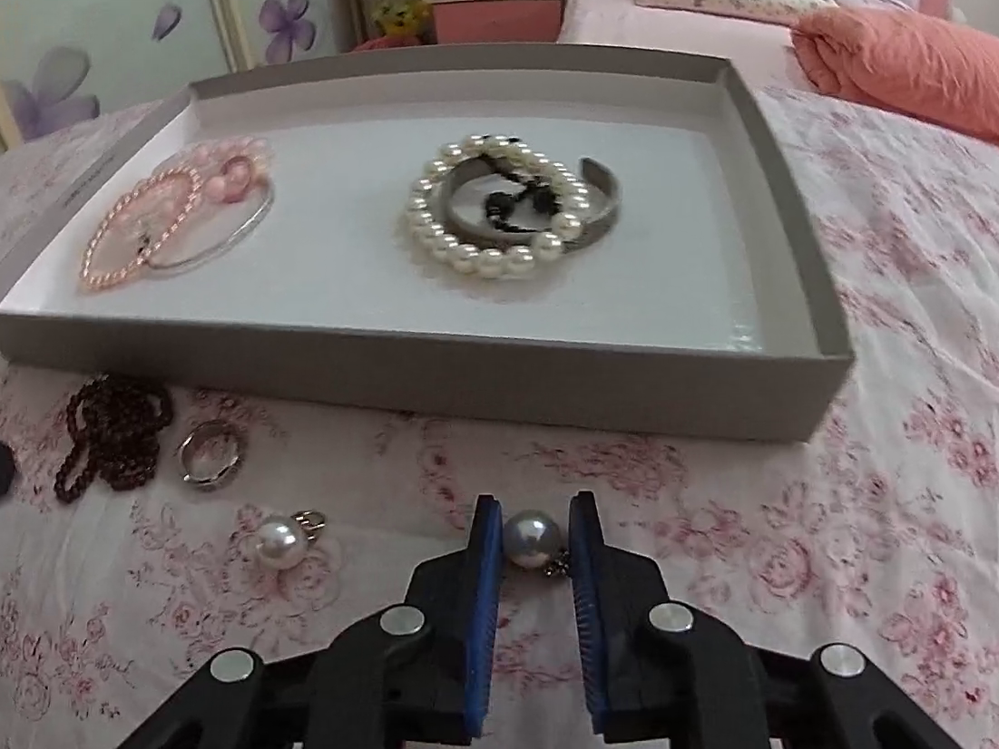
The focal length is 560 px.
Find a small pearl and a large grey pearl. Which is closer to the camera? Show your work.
Small pearl: at (519, 259), depth ≈ 17.5 cm
Large grey pearl: at (529, 538), depth ≈ 11.9 cm
Depths: 11.9 < 17.5
Closer: large grey pearl
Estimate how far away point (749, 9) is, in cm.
132.9
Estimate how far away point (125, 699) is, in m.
0.096
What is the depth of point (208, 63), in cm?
116.9
